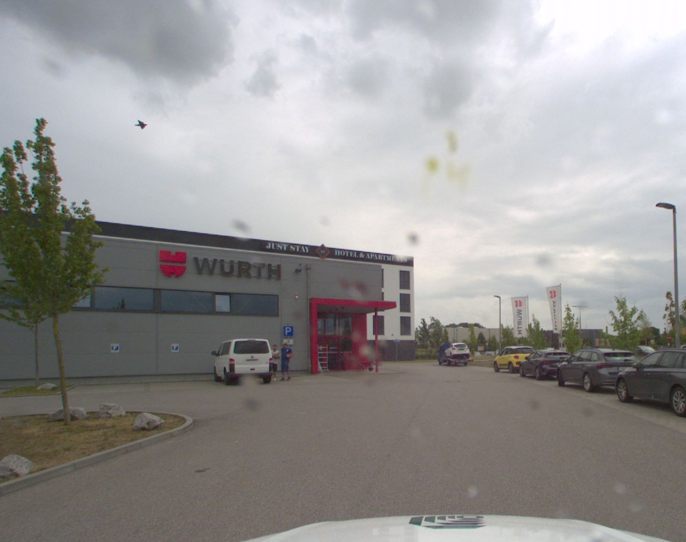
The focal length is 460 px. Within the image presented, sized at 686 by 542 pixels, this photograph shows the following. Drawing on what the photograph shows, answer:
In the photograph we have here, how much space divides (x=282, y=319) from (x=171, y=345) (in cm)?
555

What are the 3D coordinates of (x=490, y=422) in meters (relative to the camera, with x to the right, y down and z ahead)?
(2.92, 2.94, 8.39)

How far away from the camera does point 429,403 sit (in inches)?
465

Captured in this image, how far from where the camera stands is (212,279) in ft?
85.3

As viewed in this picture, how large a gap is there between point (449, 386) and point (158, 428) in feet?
37.2

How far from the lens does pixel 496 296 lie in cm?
3686

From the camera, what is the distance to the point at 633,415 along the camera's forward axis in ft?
27.6

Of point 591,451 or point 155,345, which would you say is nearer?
point 591,451

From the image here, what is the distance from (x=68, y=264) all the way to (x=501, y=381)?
15.6m

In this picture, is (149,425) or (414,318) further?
(414,318)

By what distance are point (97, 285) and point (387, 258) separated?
176 ft

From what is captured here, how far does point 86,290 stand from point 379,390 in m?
9.39

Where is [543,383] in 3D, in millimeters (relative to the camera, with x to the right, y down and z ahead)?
(8603, 4635, 17858)

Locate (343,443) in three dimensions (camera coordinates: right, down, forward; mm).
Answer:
(10, 2702, 7122)

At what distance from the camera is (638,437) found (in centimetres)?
633

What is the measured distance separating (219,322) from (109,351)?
16.2ft

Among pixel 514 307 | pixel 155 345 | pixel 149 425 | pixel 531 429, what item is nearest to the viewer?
pixel 531 429

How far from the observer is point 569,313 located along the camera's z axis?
102 ft

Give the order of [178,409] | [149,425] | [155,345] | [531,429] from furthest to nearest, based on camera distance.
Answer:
[155,345] → [178,409] → [149,425] → [531,429]

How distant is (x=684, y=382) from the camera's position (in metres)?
8.07

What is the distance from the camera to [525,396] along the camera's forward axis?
42.0ft

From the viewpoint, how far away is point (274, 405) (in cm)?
1293

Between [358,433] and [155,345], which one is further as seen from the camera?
[155,345]
